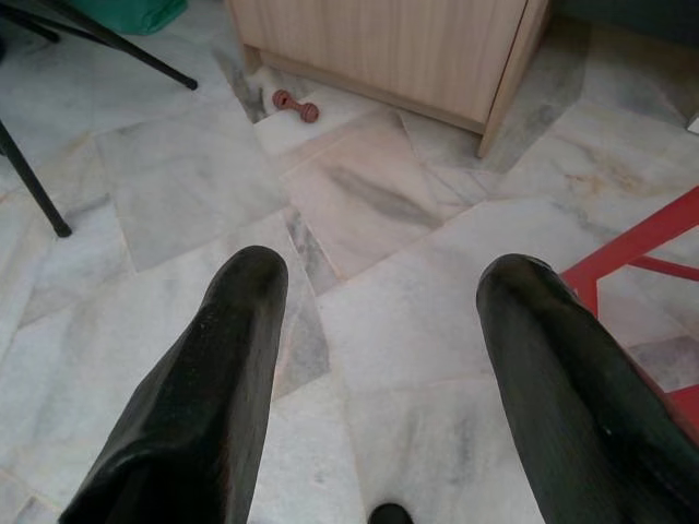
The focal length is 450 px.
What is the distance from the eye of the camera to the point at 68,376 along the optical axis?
2.421 feet

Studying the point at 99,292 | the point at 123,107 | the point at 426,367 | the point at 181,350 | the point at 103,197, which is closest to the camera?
the point at 181,350

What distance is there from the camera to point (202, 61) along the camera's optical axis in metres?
1.069

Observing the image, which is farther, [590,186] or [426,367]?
[590,186]

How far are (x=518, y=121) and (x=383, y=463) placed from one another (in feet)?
2.437

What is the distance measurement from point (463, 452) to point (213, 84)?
93.5 cm

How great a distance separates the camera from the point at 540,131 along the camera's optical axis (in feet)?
3.082

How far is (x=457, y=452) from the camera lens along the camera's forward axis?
662 mm

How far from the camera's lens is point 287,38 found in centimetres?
88.6

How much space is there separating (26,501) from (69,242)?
1.466 ft

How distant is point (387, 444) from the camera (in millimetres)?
670

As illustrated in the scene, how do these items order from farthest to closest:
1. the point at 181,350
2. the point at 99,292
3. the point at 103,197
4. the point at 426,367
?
1. the point at 103,197
2. the point at 99,292
3. the point at 426,367
4. the point at 181,350

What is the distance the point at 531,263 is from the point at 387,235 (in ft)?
2.453

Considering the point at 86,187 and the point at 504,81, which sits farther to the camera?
the point at 86,187

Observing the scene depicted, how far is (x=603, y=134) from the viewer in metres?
0.929

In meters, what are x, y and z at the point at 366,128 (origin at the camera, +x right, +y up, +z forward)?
(0.028, 0.289, 0.955)

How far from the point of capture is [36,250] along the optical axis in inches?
33.44

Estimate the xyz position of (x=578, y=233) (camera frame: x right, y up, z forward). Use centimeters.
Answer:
(42.5, 5.4, 83.0)

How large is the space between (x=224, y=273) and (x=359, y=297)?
0.697 meters

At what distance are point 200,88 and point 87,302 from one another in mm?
545

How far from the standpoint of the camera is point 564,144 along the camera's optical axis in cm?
92.1

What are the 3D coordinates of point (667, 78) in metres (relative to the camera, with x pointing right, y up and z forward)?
(0.714, 0.418, 0.996)

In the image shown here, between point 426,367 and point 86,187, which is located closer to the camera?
point 426,367
